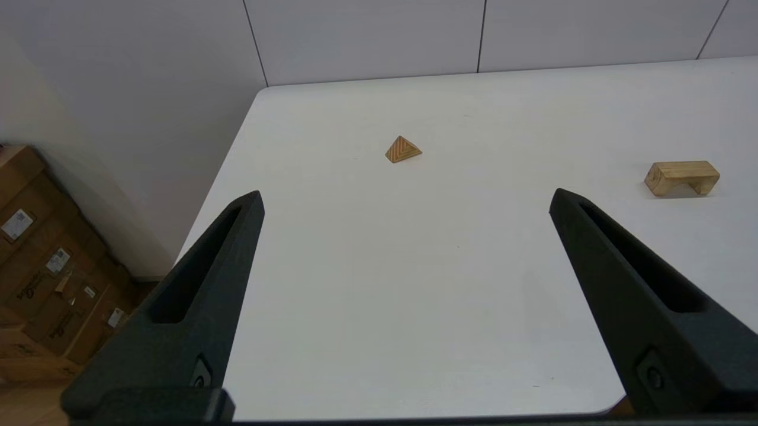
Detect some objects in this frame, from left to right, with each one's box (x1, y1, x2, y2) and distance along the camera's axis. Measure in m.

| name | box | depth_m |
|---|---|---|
| brown cardboard box | [0, 173, 64, 264] | 0.873 |
| brown cardboard box | [0, 146, 44, 209] | 0.858 |
| brown cardboard box | [0, 216, 93, 324] | 0.886 |
| brown cardboard box | [0, 198, 78, 325] | 0.869 |
| brown cardboard box | [0, 357, 82, 382] | 1.011 |
| brown cardboard box | [64, 285, 133, 364] | 1.156 |
| wooden triangle block | [386, 136, 422, 163] | 0.524 |
| wooden bridge block | [645, 161, 720, 196] | 0.437 |

